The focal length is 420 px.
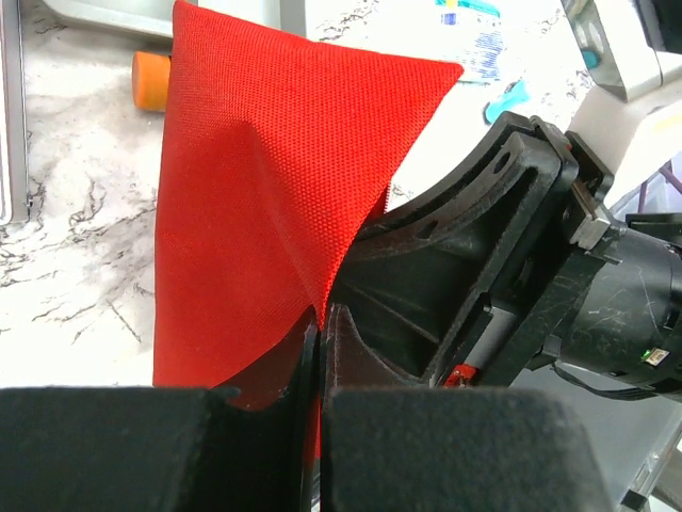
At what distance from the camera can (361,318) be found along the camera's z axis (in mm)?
167

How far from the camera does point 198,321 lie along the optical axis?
0.18 meters

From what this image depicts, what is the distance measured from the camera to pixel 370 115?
116mm

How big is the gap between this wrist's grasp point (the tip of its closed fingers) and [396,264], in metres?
0.03

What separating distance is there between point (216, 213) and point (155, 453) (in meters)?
0.14

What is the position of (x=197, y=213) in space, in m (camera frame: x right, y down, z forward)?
(-0.057, -0.019, 0.162)

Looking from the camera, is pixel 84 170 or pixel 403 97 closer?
pixel 403 97

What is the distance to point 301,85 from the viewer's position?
0.13m

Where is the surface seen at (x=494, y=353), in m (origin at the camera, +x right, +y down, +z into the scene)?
(0.053, 0.032, 0.146)

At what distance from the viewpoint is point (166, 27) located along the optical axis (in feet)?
0.70

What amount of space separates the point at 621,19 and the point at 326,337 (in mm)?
115

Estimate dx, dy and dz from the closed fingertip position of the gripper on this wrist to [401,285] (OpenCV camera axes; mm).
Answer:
(28, -10, 6)

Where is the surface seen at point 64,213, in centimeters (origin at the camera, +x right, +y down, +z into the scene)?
(-15.2, -2.6, 22.4)

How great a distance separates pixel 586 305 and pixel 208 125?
140 mm

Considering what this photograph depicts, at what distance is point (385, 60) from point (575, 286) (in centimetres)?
8.5

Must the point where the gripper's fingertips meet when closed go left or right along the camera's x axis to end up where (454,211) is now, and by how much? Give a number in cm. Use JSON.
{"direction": "right", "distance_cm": 4.4}

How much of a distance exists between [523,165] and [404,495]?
109 millimetres

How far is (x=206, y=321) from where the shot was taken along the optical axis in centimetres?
18.2

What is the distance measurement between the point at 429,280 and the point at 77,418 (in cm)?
12.8

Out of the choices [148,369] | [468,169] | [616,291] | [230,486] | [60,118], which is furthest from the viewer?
[148,369]

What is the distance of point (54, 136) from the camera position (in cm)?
21.9

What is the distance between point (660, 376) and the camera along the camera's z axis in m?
0.14

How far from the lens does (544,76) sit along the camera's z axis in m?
0.46

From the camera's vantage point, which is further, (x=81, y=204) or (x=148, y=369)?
(x=148, y=369)

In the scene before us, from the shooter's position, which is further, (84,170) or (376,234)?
(84,170)

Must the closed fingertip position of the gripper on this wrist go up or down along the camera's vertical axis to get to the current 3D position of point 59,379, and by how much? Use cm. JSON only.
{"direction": "down", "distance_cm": 4.7}

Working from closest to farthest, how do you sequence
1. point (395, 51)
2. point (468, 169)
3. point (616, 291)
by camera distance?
1. point (616, 291)
2. point (468, 169)
3. point (395, 51)
